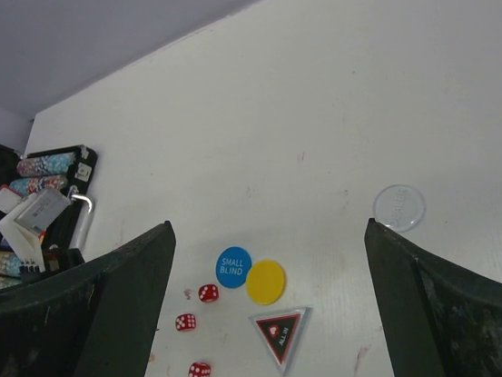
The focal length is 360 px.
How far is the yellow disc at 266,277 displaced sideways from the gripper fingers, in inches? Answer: Roughly 0.5 inches to the left.
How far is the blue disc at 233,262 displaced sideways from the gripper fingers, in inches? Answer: Roughly 2.1 inches to the left.
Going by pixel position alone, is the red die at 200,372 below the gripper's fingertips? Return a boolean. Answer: True.
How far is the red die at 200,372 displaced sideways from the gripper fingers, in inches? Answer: Roughly 3.5 inches to the left.
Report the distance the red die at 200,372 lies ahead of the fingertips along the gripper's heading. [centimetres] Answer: I'd say 1.5 centimetres.
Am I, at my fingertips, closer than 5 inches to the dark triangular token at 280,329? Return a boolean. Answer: False
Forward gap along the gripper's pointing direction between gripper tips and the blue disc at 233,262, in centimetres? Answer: Approximately 12.6 centimetres.
